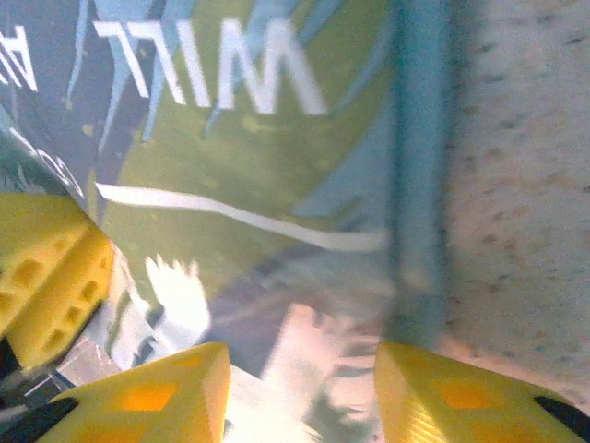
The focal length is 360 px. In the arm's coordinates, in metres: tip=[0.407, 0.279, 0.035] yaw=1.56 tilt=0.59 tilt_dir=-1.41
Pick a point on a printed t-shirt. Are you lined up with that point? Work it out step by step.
Printed t-shirt: at (258, 175)
Spot straight below the gripper: (331, 320)
Gap right in the image ≈ -0.021 m
Gap up in the image ≈ 0.041 m
Image right, in the arm's axes = (cos(yaw), sin(yaw)) = (cos(1.56), sin(1.56)) = (0.011, 1.000)
Image up, in the arm's axes = (-sin(yaw), cos(yaw)) = (-1.000, 0.011)
Move = gap right × image right + gap up × image up = -0.021 × (0.011, 1.000) + 0.041 × (-1.000, 0.011) = (-0.041, -0.021) m
Goal = tip + move = (0.407, 0.279) + (-0.041, -0.021) = (0.366, 0.258) m
Length of the move = √((-0.041)² + (-0.021)²) = 0.046 m
Lined up (within 0.02 m)? 0.046 ≥ 0.02, so no
